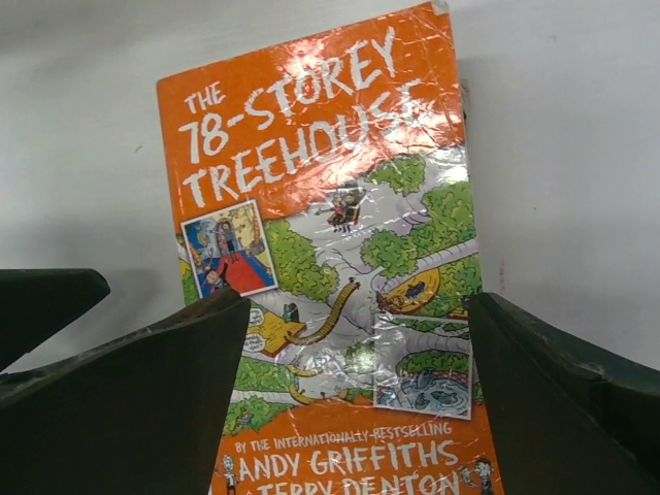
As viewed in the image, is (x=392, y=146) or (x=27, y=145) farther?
(x=27, y=145)

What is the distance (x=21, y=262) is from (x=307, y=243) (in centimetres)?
20.3

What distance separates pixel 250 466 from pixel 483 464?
10.0 centimetres

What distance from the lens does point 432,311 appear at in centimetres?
16.7

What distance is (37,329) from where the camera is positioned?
0.718 feet

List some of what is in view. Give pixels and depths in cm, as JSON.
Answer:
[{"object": "orange cover", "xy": [332, 207], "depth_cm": 17.8}]

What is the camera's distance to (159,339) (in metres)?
0.10

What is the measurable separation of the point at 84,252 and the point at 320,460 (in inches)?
7.23

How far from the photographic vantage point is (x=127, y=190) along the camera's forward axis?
26.0 cm

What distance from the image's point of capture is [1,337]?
21.3cm

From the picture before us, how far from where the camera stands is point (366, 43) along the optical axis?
16.7 centimetres

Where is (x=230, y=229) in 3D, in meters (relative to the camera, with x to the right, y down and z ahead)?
(-0.042, -0.008, 0.195)

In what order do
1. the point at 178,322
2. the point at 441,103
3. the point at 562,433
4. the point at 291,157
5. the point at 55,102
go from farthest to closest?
the point at 55,102, the point at 291,157, the point at 441,103, the point at 178,322, the point at 562,433

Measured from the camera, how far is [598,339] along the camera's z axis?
199mm

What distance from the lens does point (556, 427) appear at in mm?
81

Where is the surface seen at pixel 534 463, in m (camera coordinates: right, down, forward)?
(0.044, 0.046, 0.092)

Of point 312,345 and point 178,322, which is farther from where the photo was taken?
point 312,345

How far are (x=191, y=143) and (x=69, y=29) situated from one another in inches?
5.46
